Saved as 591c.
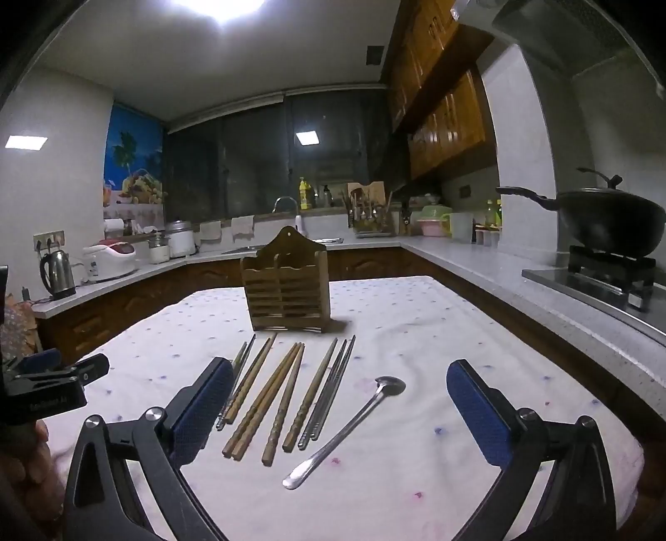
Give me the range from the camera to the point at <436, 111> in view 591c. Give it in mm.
approx. 1171 mm
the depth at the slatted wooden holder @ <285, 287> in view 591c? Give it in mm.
approx. 432 mm
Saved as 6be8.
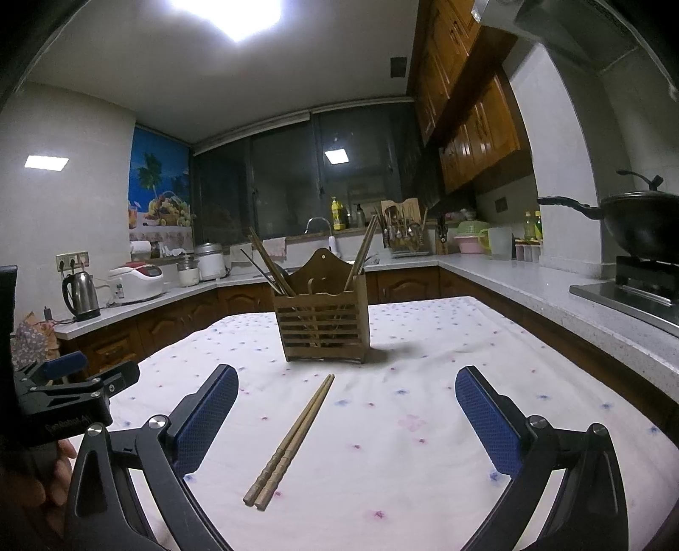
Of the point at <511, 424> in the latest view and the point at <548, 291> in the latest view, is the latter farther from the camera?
yep
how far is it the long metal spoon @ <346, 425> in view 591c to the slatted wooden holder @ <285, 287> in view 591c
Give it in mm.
approx. 264 mm
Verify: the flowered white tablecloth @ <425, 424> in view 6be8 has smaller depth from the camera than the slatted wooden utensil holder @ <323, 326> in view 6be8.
yep
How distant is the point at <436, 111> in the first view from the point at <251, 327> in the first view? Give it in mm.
approx. 1500 mm
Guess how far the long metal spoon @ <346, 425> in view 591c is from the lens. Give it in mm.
approx. 225 mm
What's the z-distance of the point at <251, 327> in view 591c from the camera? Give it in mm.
approx. 495 mm
